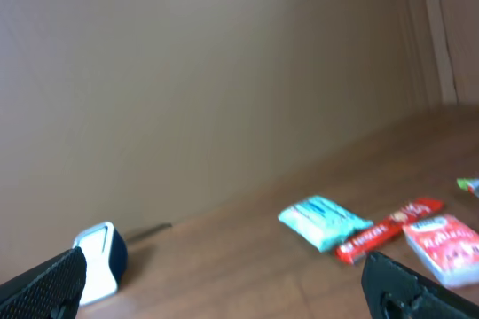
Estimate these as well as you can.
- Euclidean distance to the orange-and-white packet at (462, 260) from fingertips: 28.5 cm
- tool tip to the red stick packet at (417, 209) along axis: 24.2 cm
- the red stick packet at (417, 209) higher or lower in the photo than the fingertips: higher
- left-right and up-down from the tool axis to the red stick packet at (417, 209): 25.0 cm to the right, 14.4 cm down
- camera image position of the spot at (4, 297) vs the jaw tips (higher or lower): lower
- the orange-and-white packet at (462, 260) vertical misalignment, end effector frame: 12.5 cm down
